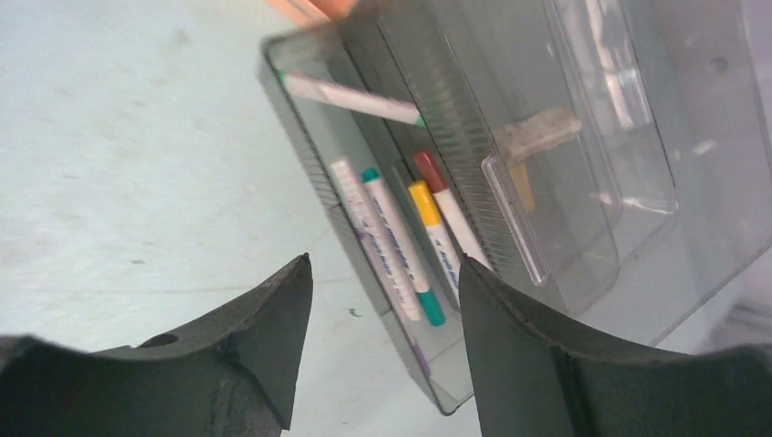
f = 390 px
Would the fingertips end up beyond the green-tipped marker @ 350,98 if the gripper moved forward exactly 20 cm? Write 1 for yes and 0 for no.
1

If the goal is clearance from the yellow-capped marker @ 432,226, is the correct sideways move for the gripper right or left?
left

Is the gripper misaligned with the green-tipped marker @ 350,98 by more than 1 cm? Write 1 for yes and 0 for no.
1

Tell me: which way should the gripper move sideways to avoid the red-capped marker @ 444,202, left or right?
left

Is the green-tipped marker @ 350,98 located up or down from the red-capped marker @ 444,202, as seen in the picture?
up

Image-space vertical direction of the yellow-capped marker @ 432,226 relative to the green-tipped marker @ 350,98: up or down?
down

